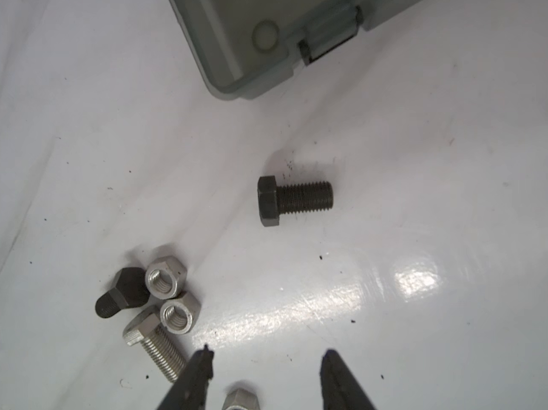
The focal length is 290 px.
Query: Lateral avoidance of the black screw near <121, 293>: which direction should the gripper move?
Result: right
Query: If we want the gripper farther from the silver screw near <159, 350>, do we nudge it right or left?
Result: right
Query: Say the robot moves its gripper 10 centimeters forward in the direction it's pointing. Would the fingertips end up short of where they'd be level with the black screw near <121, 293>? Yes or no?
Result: no
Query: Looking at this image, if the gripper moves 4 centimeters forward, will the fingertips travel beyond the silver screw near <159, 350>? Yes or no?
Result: no
